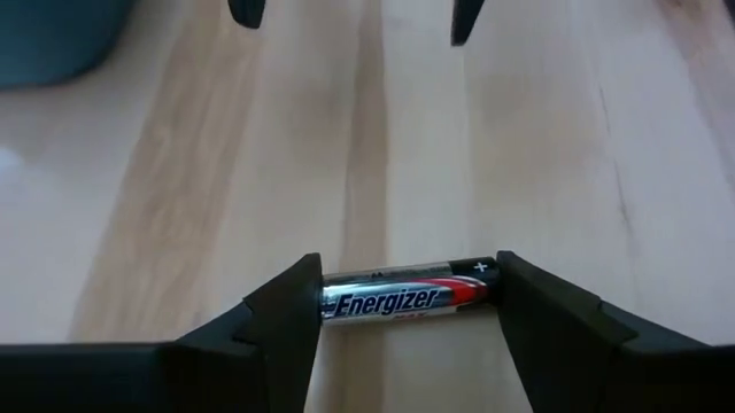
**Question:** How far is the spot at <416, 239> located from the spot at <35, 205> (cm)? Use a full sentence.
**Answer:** From the spot at <416, 239> to the spot at <35, 205> it is 14.5 cm.

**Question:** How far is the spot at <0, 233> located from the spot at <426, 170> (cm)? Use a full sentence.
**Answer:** From the spot at <0, 233> to the spot at <426, 170> it is 15.9 cm.

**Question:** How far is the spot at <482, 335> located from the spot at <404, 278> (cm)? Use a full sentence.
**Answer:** From the spot at <482, 335> to the spot at <404, 278> it is 2.7 cm.

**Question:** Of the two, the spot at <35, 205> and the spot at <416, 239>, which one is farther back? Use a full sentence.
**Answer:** Comparing the spot at <35, 205> with the spot at <416, 239>, the object at greater depth is the spot at <35, 205>.

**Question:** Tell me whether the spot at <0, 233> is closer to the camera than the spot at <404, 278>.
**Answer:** no

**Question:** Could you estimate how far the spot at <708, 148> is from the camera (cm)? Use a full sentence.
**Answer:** The camera is separated from the spot at <708, 148> by 11.1 cm.

